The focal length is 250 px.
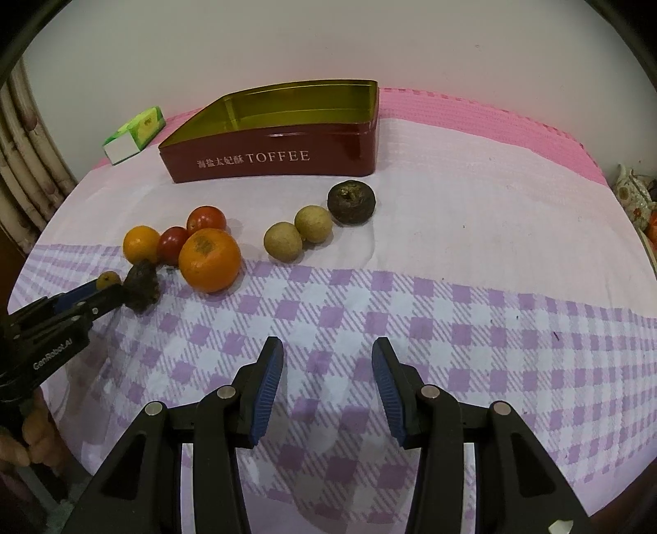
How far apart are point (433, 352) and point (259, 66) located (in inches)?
21.10

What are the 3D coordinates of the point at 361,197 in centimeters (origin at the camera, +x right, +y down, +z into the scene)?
(2.3, -5.4, 16.2)

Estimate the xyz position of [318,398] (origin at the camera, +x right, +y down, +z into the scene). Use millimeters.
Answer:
(-4, 59, 113)

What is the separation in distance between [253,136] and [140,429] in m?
0.214

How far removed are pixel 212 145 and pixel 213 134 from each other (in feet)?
0.039

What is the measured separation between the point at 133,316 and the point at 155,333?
0.033 metres

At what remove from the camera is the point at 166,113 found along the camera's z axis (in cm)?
43.6

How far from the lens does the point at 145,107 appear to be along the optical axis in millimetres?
412

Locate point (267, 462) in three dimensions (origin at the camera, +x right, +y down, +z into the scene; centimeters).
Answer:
(-2.9, 8.9, 9.6)

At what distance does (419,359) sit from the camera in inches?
4.67

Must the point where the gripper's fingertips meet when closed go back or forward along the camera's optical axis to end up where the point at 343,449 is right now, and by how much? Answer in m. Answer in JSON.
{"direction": "back", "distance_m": 0.032}

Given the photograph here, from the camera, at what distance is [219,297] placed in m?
0.151

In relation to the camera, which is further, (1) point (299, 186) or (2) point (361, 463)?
(1) point (299, 186)

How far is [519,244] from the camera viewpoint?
0.152 m

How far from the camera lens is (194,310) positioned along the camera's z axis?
0.147m

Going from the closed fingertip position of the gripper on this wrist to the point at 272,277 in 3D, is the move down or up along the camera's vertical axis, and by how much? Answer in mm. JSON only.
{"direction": "up", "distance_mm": 37}

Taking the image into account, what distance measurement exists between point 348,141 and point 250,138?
84mm

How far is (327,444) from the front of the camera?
0.100 meters

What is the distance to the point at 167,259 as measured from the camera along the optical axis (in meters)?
0.159

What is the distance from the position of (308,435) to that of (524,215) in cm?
23.4

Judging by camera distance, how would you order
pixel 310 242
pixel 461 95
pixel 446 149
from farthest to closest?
pixel 461 95 → pixel 446 149 → pixel 310 242

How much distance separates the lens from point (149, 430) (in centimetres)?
5.1

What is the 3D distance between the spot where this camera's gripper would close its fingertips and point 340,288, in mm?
36

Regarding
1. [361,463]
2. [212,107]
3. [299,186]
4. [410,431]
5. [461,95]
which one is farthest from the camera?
[461,95]

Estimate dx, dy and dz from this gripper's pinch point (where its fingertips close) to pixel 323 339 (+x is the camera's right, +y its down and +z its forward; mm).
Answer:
(-3, -4, 1)

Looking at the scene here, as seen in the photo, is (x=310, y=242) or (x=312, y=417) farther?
(x=310, y=242)

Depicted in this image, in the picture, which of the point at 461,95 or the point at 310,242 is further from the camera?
the point at 461,95
